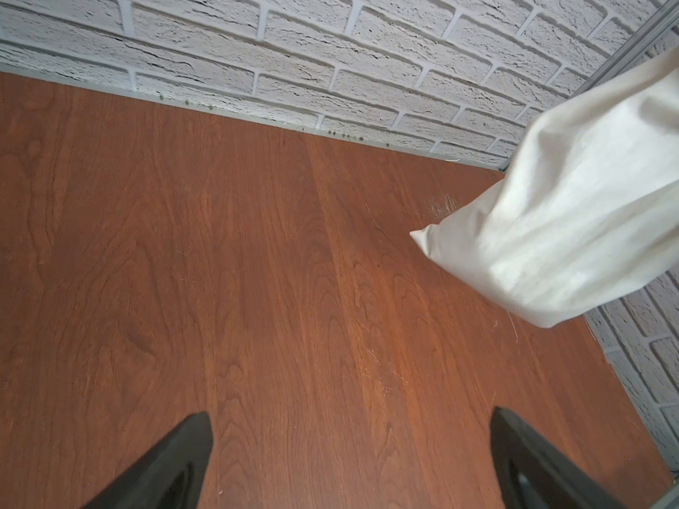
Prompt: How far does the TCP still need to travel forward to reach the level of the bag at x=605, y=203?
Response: Roughly 5.7 inches.

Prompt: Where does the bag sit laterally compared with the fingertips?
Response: 7.3 inches right.

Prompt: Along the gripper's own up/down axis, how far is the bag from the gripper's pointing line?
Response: 0.9 inches up.

